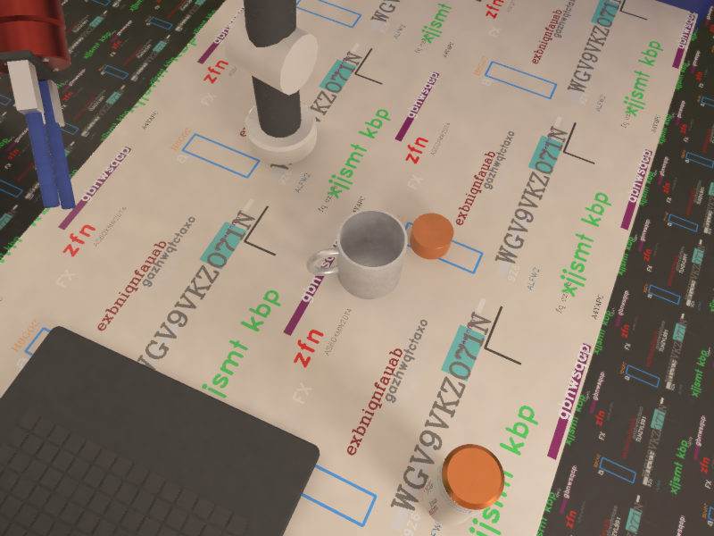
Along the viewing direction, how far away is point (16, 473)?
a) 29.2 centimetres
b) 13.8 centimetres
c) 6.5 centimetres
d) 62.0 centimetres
d) 62.0 centimetres
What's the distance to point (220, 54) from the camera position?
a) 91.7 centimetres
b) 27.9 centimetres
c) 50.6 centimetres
a) 91.7 centimetres
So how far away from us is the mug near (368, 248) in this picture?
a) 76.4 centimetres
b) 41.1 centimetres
a) 76.4 centimetres
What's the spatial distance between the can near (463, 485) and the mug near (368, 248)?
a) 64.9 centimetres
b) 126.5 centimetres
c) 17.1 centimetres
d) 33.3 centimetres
d) 33.3 centimetres
